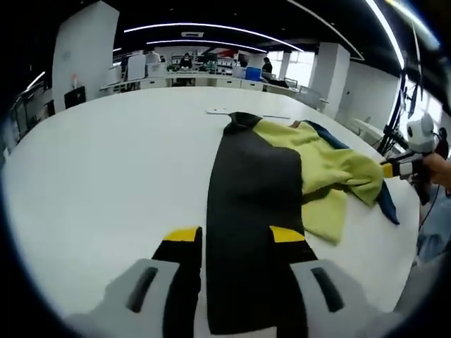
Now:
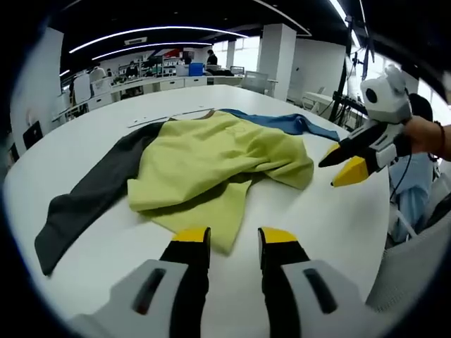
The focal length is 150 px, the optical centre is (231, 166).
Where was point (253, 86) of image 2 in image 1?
[306, 102]
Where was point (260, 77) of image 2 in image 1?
[313, 94]
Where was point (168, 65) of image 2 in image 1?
[222, 64]
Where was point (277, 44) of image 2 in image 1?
[332, 63]
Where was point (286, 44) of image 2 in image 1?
[340, 65]
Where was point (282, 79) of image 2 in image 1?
[333, 100]
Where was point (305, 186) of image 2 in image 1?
[373, 204]
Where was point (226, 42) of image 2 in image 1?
[281, 52]
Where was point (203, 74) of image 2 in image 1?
[259, 80]
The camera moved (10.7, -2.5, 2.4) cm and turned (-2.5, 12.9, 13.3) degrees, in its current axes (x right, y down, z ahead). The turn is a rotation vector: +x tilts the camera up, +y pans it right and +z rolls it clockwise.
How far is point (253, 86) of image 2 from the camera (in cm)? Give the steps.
Match in image 1: (306, 102)
Lens distortion: too large to triangulate
Depth ≈ 250.2 cm
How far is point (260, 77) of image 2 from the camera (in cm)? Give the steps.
Match in image 1: (313, 94)
Lens distortion: too large to triangulate
Depth ≈ 243.9 cm
